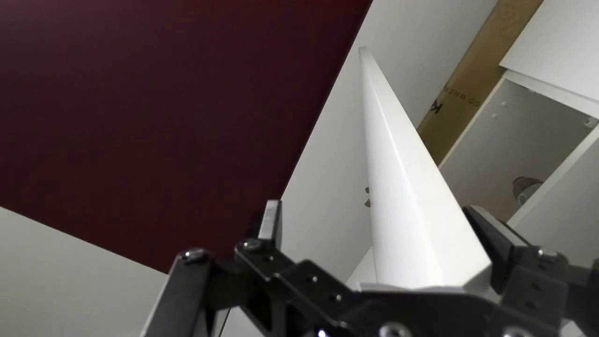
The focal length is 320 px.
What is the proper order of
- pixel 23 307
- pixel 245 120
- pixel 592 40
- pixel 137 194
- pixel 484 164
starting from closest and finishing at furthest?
pixel 592 40
pixel 484 164
pixel 245 120
pixel 137 194
pixel 23 307

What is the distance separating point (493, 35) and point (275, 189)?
3.540ft

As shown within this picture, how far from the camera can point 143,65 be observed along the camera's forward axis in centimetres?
142.8

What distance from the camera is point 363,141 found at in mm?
1303

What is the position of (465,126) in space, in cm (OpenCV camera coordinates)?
(44.1, -10.8, 82.7)

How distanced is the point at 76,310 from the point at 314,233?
73.84 inches

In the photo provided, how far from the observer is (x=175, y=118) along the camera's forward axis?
1.509 m

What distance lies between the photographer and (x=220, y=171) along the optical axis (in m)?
1.589

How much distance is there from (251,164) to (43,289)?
73.19 inches

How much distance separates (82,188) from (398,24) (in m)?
1.799

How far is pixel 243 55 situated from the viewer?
1333 millimetres

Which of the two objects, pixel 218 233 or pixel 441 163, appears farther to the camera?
pixel 218 233

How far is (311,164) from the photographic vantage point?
1.400 m

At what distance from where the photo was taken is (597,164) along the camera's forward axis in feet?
1.636

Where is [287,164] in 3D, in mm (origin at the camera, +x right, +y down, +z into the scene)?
(-34, -14, 1503)

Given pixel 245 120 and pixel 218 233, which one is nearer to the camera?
pixel 245 120

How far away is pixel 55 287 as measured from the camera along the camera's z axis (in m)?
2.172

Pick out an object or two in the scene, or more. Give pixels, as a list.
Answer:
- door (417, 196)
